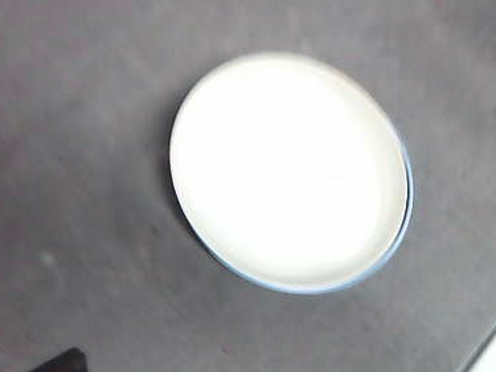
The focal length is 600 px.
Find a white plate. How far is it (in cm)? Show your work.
Location: (287, 171)
Opposite edges: (171, 173), (410, 173)
Size in the image = 410 - 171 = 239 px
True size ≈ 20.3 cm
Distance = focal length · true size / size in the image = 600 · 20.3 / 239 = 51.0 cm
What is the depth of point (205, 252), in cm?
48.5
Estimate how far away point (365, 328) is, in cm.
49.2
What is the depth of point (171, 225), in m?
0.486
